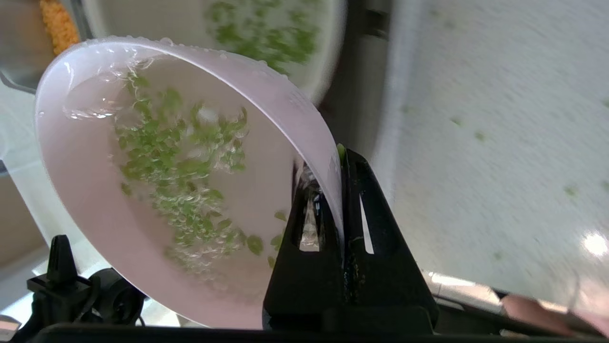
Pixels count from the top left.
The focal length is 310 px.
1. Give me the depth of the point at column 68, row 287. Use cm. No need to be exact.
approx. 50 cm
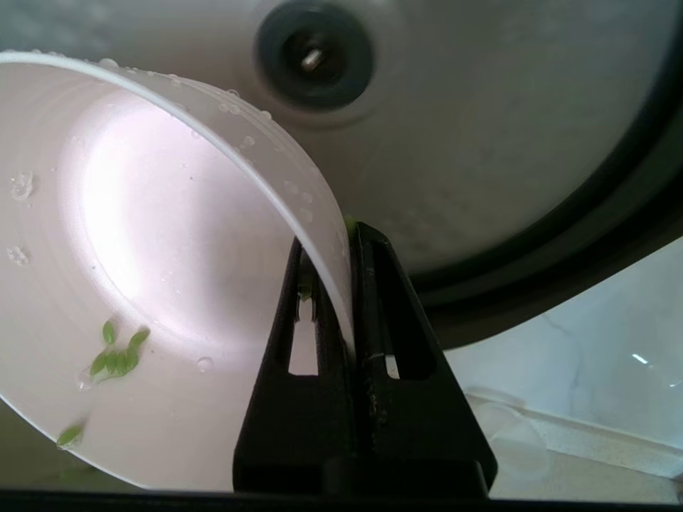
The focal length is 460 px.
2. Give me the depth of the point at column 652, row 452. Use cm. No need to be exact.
approx. 53 cm
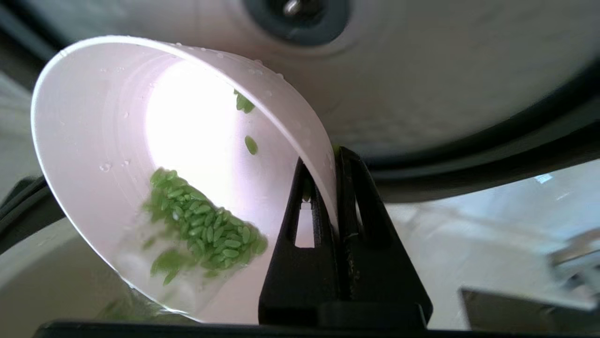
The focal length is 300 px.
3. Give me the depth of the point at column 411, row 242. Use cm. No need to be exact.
approx. 47 cm
